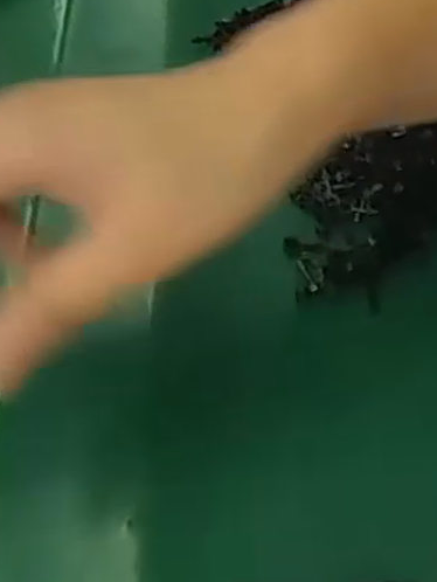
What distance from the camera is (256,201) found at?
22.2 centimetres

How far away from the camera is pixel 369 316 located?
0.314m

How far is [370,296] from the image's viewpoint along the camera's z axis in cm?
31.5

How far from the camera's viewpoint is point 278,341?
0.317 m

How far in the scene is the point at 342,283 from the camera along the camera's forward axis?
1.036 feet

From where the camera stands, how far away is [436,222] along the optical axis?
319 millimetres

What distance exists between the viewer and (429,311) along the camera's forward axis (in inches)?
12.31

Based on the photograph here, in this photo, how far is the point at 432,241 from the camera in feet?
1.041
